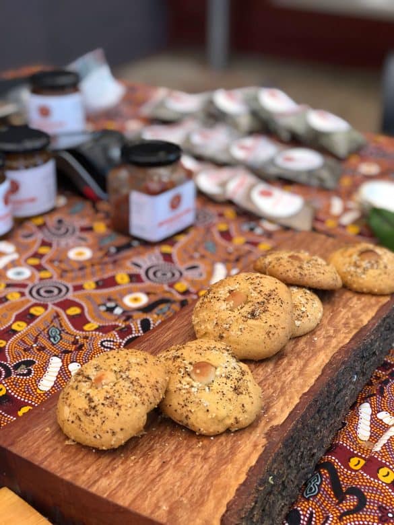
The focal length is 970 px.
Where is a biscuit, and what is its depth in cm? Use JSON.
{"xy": [110, 397], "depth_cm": 64.6}
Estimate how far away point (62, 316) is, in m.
0.812
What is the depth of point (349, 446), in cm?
71.1
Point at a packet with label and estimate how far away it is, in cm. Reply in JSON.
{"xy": [269, 201], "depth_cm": 98.2}
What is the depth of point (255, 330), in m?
0.700
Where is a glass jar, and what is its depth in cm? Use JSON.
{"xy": [151, 192], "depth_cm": 88.1}
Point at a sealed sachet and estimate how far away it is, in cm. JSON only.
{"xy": [304, 167], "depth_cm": 105.9}
